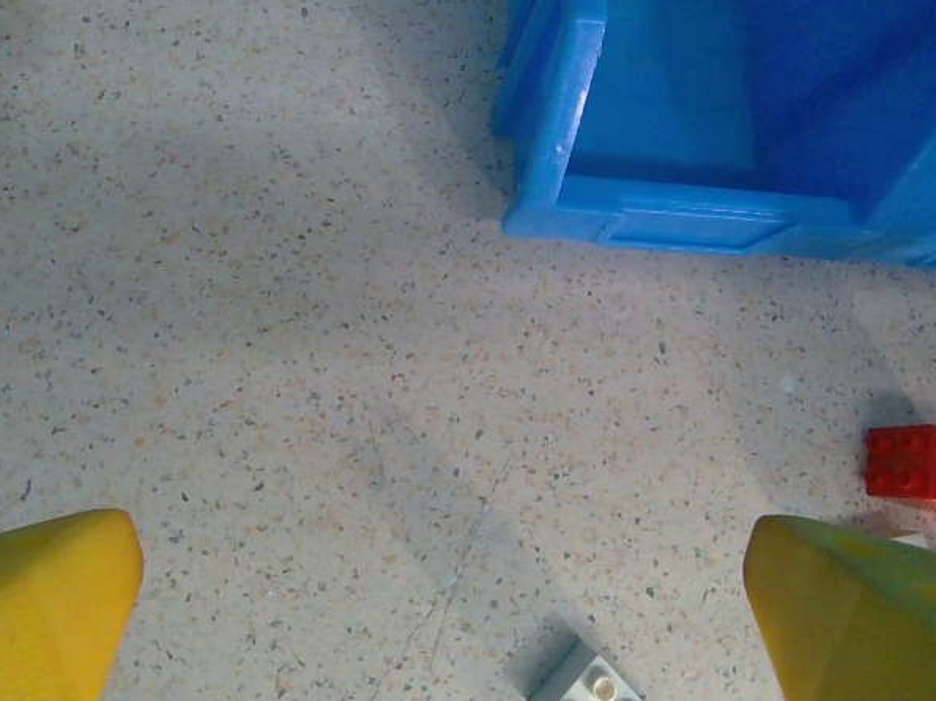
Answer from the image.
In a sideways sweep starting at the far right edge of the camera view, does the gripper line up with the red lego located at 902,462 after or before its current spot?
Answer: before
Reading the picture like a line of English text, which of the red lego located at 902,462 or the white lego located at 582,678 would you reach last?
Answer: the red lego
